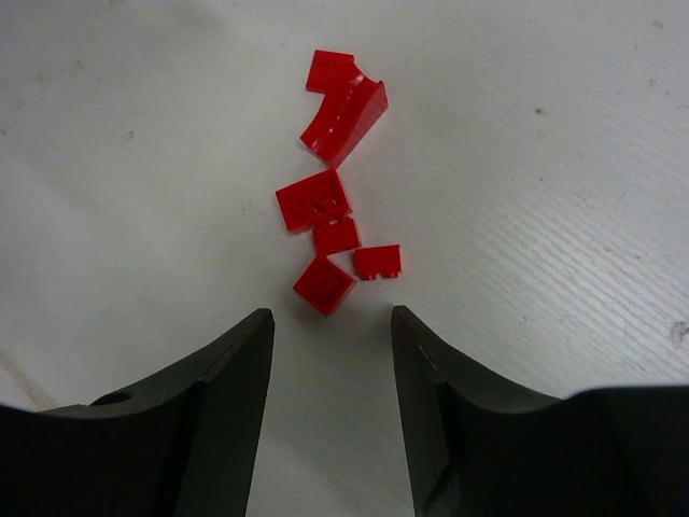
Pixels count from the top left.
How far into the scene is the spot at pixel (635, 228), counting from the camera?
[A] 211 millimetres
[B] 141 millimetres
B
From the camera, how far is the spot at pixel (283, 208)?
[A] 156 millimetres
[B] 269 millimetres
A
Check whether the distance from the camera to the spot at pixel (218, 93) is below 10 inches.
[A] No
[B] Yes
B
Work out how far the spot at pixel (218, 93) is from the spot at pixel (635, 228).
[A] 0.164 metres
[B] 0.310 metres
A
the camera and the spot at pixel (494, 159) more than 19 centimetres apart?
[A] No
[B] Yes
A
